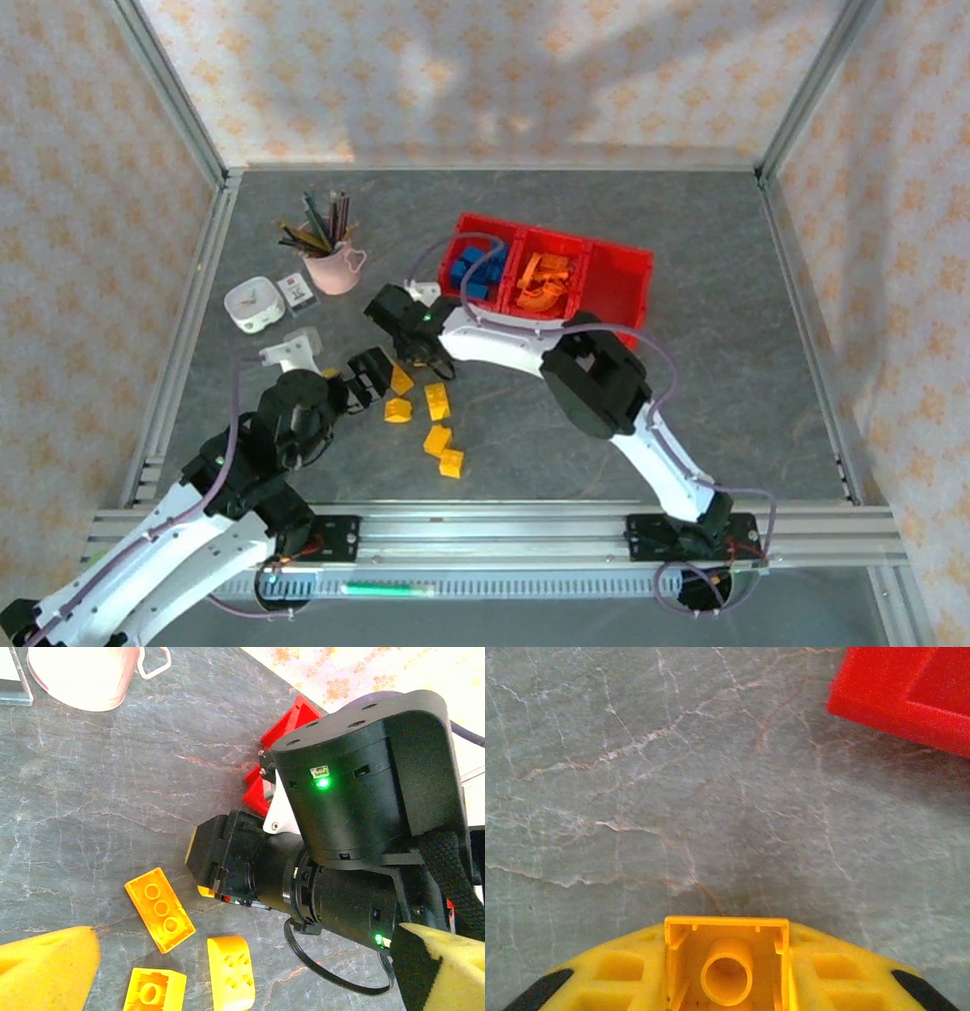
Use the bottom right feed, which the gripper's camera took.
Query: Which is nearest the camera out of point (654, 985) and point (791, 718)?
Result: Point (654, 985).
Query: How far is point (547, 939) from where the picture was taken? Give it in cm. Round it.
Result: 11 cm.
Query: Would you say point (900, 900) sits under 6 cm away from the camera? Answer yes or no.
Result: No.
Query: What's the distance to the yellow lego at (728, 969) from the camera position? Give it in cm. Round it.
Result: 9 cm.
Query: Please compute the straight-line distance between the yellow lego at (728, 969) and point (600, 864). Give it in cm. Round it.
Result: 6 cm.
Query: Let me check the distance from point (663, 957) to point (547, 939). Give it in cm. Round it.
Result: 6 cm.
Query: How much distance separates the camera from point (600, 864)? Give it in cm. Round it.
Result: 11 cm.
